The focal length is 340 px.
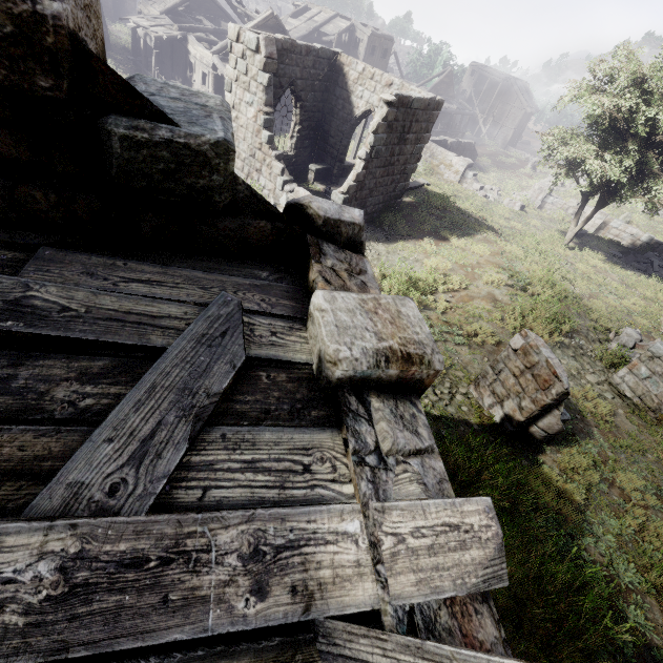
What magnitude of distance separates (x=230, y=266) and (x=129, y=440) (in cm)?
147

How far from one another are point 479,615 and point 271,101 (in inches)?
579

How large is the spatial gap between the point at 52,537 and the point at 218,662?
681 millimetres

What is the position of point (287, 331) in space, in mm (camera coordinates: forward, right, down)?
(2185, -288, 0)

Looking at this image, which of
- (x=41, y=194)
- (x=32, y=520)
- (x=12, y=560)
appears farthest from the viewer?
(x=41, y=194)

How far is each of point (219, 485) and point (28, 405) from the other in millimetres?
911

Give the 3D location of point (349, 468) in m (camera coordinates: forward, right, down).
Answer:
(1.65, 0.09, 0.67)

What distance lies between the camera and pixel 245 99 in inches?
493

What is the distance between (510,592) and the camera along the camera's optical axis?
13.0 ft

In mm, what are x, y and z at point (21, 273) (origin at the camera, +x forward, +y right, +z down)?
(1891, -1748, -325)

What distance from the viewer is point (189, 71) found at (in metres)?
25.7

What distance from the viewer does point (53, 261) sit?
201cm

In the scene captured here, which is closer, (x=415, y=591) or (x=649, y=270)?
(x=415, y=591)

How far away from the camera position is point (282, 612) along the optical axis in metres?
1.19

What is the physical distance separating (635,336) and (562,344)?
2950mm

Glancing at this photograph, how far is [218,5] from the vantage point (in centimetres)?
3190

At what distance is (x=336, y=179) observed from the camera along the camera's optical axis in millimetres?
18042

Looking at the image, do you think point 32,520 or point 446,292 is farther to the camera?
point 446,292

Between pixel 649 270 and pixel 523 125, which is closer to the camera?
pixel 649 270

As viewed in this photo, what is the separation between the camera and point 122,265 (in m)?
2.17

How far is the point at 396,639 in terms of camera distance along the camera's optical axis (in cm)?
119

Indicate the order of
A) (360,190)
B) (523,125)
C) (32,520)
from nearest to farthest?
(32,520) < (360,190) < (523,125)

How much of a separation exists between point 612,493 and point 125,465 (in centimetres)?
788
